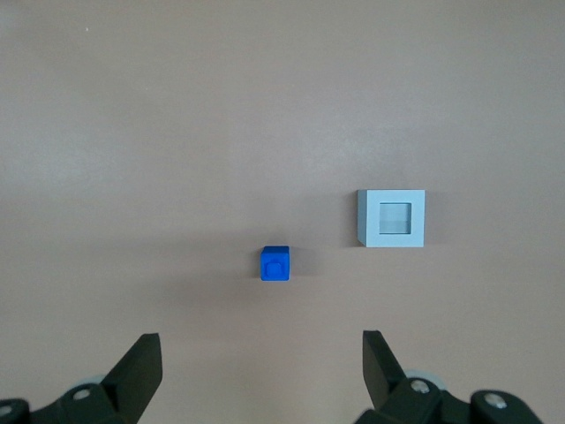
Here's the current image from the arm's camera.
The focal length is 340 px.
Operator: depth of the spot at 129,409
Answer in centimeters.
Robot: 11.6
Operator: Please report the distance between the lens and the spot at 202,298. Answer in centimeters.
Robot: 63.5
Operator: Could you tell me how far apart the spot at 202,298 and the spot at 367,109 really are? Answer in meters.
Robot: 0.455
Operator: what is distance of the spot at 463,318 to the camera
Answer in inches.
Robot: 24.6
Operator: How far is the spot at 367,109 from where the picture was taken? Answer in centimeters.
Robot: 59.8
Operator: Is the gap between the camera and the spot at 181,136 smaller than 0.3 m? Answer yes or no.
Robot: No
